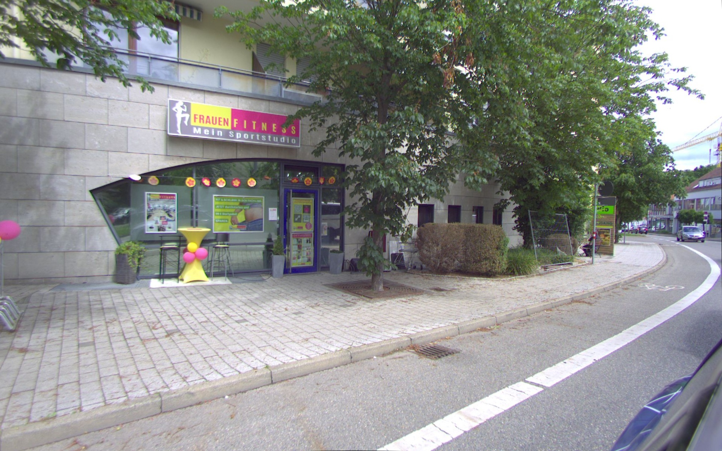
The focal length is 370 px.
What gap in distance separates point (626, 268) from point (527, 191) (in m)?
4.60

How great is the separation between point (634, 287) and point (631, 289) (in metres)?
0.45

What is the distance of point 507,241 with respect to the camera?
625 inches

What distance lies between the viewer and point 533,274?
11199mm

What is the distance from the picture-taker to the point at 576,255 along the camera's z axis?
17699 mm

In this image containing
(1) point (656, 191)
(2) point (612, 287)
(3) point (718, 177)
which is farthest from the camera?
(3) point (718, 177)

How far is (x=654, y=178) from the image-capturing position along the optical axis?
2936 cm

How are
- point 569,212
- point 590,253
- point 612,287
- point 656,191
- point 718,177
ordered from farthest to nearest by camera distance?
point 718,177 > point 656,191 > point 590,253 > point 569,212 > point 612,287

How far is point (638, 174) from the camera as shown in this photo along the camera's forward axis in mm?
29223

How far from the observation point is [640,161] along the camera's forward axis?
29590 millimetres

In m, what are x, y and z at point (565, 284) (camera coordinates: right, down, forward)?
(5.45, 1.58, 9.73)

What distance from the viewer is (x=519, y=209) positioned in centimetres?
1305

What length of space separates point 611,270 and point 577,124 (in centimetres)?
502

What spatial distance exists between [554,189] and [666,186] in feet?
74.8

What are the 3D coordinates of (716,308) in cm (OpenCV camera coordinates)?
(666, 155, 690)

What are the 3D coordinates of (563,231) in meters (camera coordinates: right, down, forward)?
(9.12, 0.45, 16.45)

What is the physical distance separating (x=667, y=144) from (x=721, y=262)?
17041 millimetres

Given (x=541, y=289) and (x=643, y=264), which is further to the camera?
(x=643, y=264)

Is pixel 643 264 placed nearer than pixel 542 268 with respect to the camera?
No

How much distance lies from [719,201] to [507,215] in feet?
215

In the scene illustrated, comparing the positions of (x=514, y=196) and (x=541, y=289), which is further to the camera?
(x=514, y=196)

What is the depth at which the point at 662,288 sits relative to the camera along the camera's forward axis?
9.32m

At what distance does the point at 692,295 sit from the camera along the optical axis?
816 centimetres
